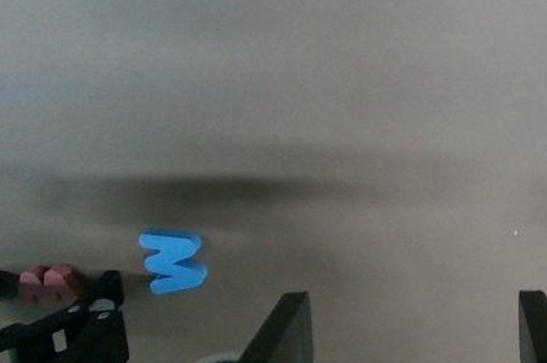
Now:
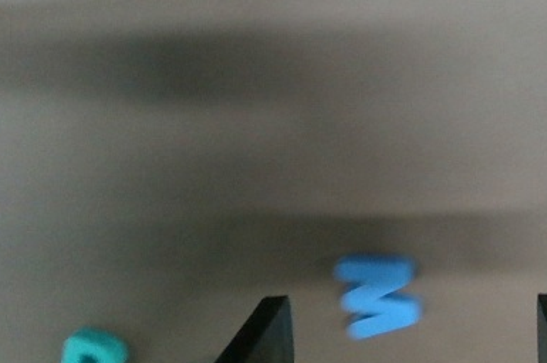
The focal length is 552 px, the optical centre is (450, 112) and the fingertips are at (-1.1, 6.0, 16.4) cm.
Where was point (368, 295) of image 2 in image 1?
[163, 261]
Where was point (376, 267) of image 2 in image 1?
[169, 239]
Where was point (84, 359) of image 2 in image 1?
out of view
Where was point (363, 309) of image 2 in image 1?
[160, 271]
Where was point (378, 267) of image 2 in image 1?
[171, 239]
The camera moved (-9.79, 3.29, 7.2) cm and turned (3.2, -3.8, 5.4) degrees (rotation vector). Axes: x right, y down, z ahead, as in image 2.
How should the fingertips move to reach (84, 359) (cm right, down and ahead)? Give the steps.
Same point in image 1: out of view, so can't triangulate
Estimated depth ≈ 25.7 cm
Right of the camera ≈ -17.3 cm
Down from the camera ≈ 11.7 cm
Offset = (right, down, depth) − fingertips = (-17.3, 11.7, 25.7) − (-1.1, 6.0, 16.4) = (-16.2, 5.7, 9.3) cm
Would the fingertips close on that exact spot? no
